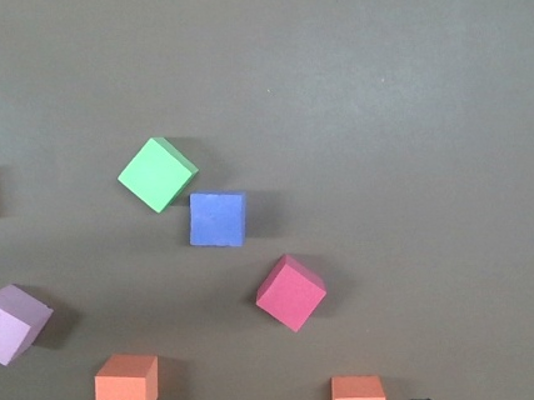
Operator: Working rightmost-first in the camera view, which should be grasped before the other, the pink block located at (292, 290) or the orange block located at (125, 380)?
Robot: The pink block
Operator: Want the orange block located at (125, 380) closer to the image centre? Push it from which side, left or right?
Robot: Left
